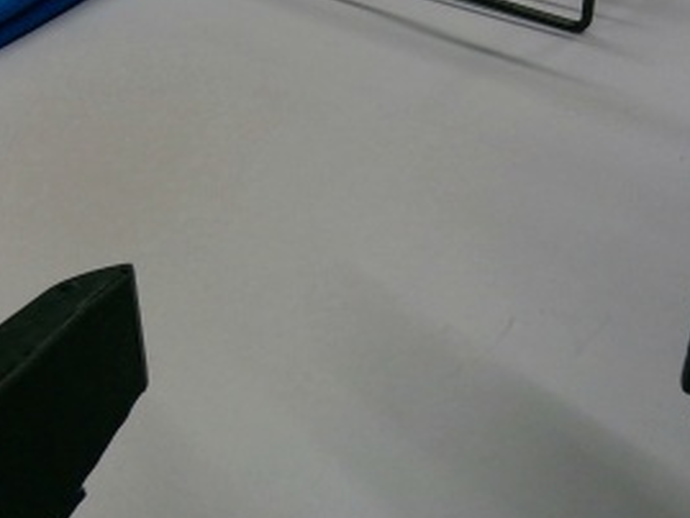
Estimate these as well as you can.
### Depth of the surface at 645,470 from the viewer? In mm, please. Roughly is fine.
Looks like 125 mm.

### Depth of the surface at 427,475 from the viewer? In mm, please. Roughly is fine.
Looks like 135 mm.

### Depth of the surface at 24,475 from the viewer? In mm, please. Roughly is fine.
Looks like 66 mm.

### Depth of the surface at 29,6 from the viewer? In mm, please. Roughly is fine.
Looks like 320 mm.

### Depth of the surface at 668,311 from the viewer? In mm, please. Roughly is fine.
Looks like 145 mm.

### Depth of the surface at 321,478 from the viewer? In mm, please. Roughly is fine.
Looks like 141 mm.

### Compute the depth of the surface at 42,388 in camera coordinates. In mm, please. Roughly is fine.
Looks like 69 mm.

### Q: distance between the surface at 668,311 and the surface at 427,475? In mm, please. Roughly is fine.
approx 77 mm

